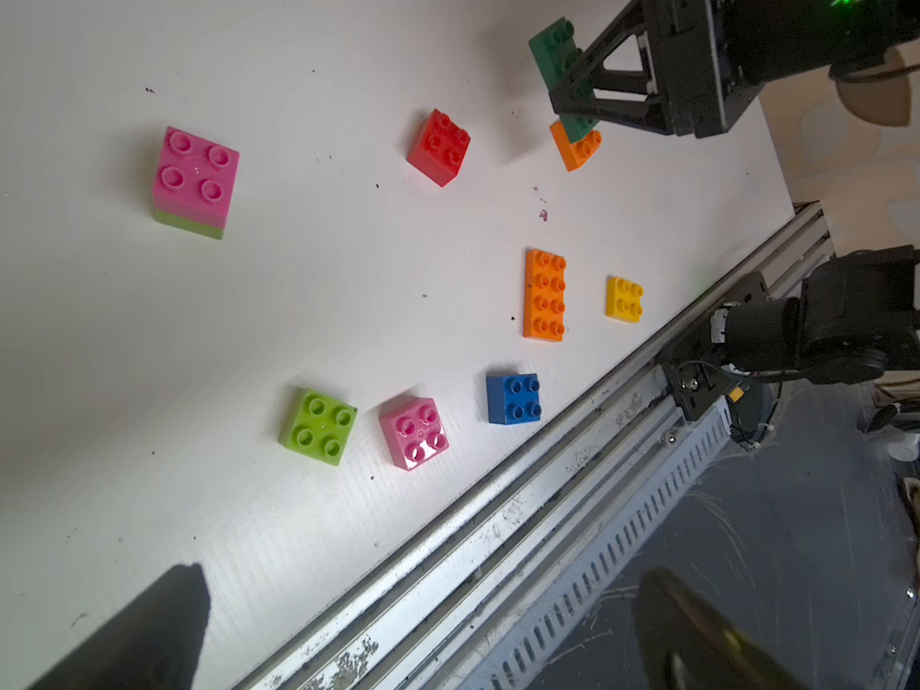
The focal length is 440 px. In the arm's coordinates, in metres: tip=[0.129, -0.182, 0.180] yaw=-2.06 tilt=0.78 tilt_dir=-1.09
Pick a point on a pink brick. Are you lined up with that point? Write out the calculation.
Pink brick: at (192, 190)
Going straight down, the gripper lands at: (268, 480)
Gap right in the image ~ -0.047 m
Gap up in the image ~ 0.130 m
Image right, in the arm's axes = (cos(yaw), sin(yaw)) = (cos(-2.06), sin(-2.06)) = (-0.470, -0.883)
Image up, in the arm's axes = (-sin(yaw), cos(yaw)) = (0.883, -0.470)
Move = gap right * image right + gap up * image up = -0.047 * (-0.470, -0.883) + 0.130 * (0.883, -0.470) = (0.137, -0.020) m
Target = tip + move = (0.129, -0.182) + (0.137, -0.020) = (0.266, -0.202) m
Distance to move = sqrt(0.137**2 + (-0.020)**2) = 0.138 m
Lined up (within 0.02 m)? 0.138 >= 0.02, so no
